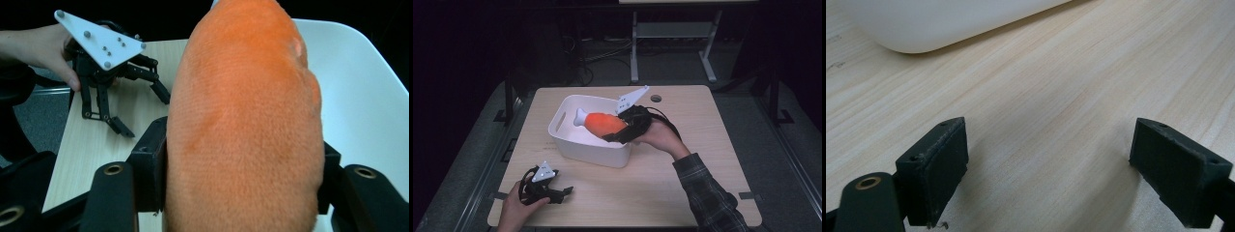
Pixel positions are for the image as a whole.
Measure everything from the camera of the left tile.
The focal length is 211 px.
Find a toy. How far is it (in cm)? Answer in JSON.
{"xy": [243, 120], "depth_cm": 6.1}
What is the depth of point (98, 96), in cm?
28.1
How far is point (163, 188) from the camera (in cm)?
7.8
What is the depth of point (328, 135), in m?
0.273
